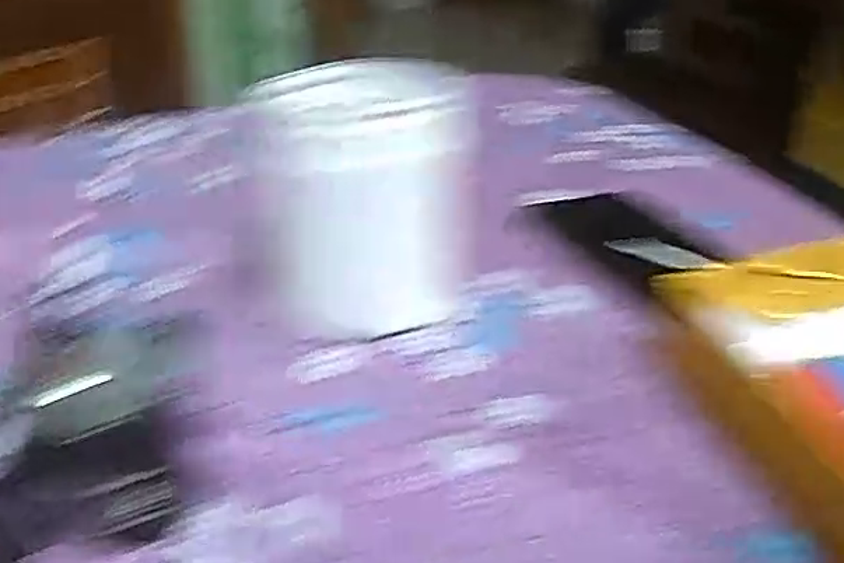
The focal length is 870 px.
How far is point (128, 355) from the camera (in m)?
0.283
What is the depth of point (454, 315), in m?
0.402
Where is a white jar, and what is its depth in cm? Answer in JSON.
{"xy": [363, 209], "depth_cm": 35.1}
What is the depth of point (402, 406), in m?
0.343
